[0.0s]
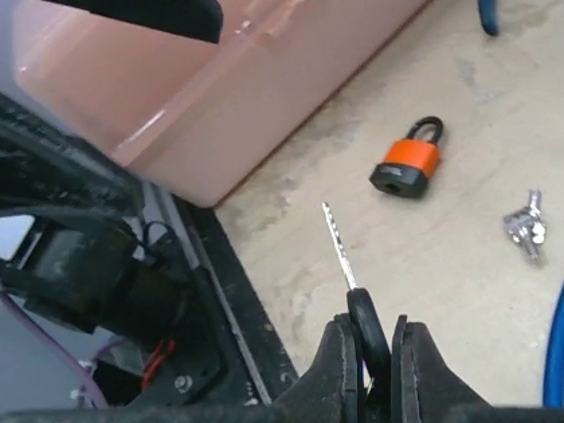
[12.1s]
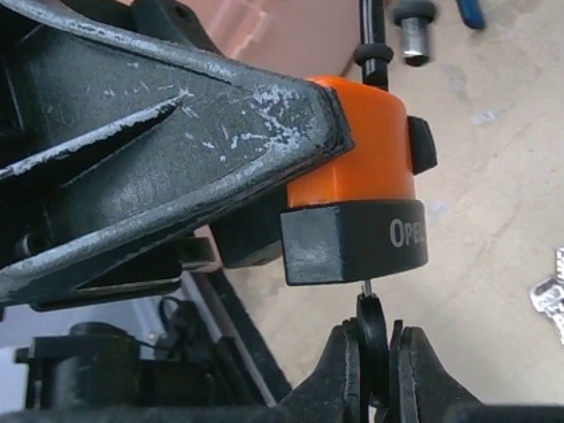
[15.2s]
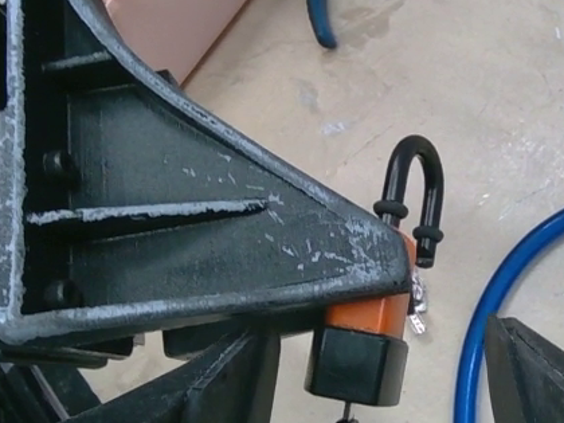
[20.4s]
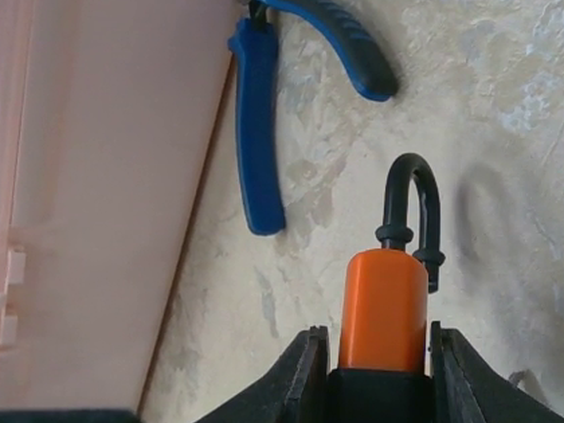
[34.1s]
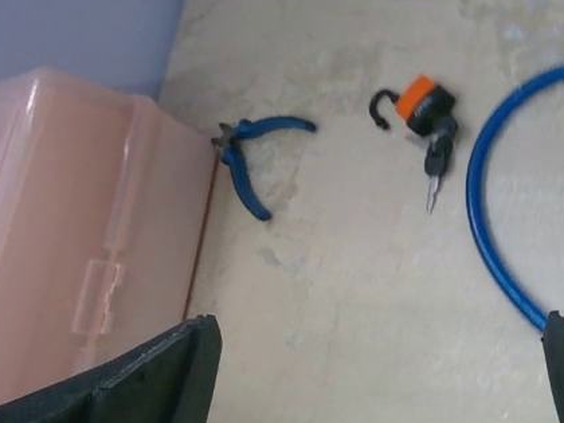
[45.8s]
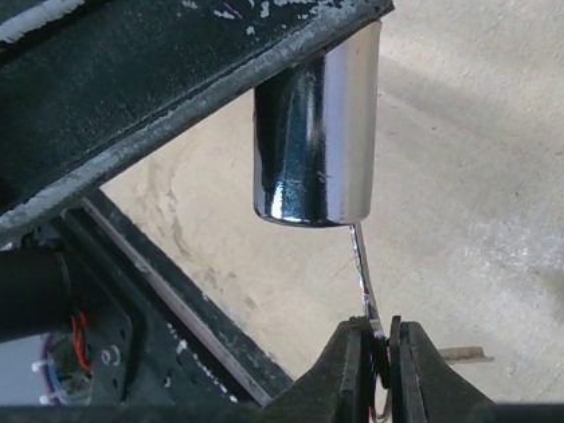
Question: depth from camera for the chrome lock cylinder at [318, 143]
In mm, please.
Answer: 107 mm.

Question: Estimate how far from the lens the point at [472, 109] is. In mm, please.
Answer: 192 mm.

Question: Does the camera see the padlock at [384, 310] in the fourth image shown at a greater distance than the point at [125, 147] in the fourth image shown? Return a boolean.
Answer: False

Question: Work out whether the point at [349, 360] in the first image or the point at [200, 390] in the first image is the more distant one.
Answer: The point at [200, 390] in the first image.

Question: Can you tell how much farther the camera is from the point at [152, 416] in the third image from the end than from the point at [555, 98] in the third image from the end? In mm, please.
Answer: 331 mm.

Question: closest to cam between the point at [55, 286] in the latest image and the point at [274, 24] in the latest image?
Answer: The point at [274, 24] in the latest image.

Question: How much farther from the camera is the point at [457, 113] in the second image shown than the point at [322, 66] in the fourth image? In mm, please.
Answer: 120 mm.

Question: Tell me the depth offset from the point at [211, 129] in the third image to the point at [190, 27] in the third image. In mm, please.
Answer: 327 mm.

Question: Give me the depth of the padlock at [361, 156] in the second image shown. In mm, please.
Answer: 123 mm.

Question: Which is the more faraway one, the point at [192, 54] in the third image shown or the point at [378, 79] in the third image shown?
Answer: The point at [192, 54] in the third image shown.

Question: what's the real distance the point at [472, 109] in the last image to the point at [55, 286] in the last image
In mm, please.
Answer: 341 mm.

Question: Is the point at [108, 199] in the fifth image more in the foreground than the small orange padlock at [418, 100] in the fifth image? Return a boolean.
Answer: False

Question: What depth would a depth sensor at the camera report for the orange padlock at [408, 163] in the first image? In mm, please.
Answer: 435 mm.

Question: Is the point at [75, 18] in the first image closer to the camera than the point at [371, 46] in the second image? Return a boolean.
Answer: False

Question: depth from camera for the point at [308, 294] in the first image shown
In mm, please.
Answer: 466 mm.

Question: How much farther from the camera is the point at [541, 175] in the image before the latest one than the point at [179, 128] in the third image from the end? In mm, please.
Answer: 60 mm.

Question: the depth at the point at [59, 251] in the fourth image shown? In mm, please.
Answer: 362 mm.

